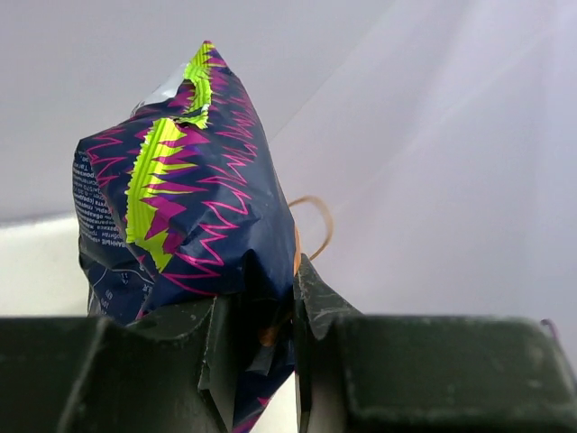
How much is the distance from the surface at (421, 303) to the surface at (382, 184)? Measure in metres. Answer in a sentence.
They're about 0.285 m apart.
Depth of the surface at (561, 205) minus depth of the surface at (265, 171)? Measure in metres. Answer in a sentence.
I'd say 0.524 m.
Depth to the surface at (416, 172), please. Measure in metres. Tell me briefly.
About 0.760 m.
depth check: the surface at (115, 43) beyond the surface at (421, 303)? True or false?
false
